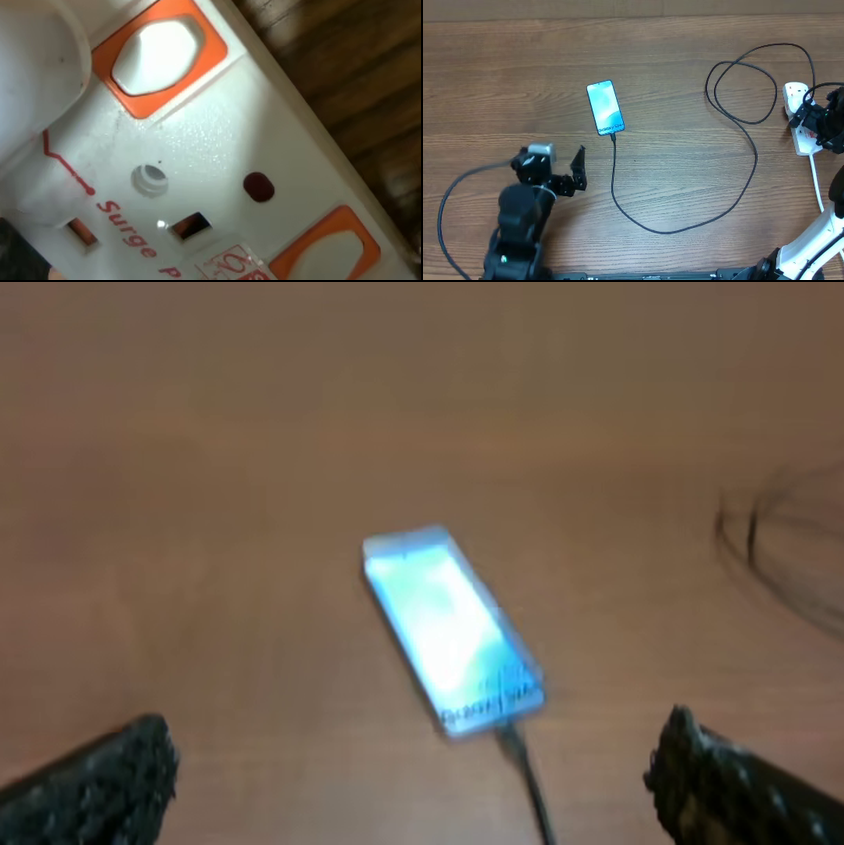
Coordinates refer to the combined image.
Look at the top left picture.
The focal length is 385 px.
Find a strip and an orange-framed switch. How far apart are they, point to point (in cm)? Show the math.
Strip: pixel (215, 184), depth ~ 7.6 cm
Orange-framed switch: pixel (156, 53), depth ~ 6.9 cm
Gap in the image plane ~ 2.7 cm
Depth gap = 7.6 - 6.9 = 0.7 cm
Total distance = sqrt(gap in the image plane**2 + depth gap**2) = sqrt(2.7**2 + 0.7**2) = 2.8 cm
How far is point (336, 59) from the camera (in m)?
0.089
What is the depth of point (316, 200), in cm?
7.8
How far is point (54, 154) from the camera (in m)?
0.076
